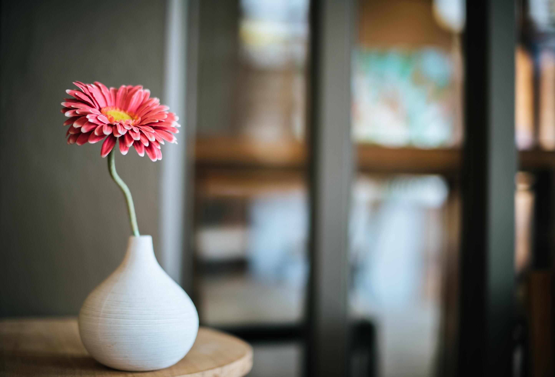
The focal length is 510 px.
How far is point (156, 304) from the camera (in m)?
0.431
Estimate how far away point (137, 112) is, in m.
0.454
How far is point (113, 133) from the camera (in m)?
0.422
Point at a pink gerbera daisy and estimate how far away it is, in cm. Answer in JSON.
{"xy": [118, 119], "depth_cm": 43.9}
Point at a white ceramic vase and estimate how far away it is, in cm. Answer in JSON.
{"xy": [138, 314], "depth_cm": 42.2}
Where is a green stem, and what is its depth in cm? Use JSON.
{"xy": [124, 191], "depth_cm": 45.4}
